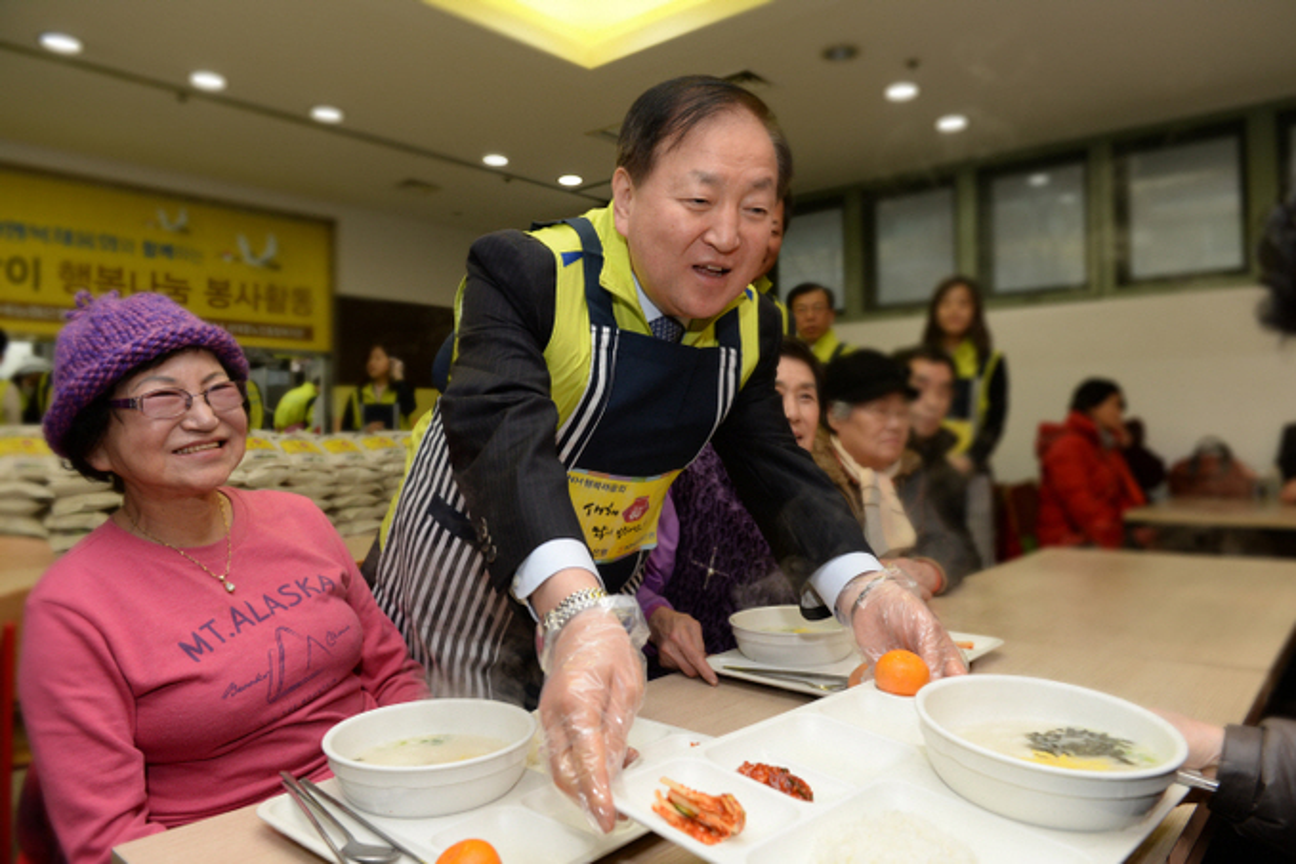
Q1. How long is the eyeglasses at pixel (184,401) from one end to the other?
A1. 12.3 centimeters

Q2. Of the eyeglasses at pixel (184,401) and the transparent plastic glove at pixel (592,700), which one is farther from the camera?
A2. the eyeglasses

Q3. From where the camera stands, is the white ceramic bowl at pixel (1035,779) or the necklace at pixel (228,548) closer?
A3. the white ceramic bowl

Q4. Can u tell how long the white ceramic bowl at pixel (1035,779) is
A4. 19.6 centimeters

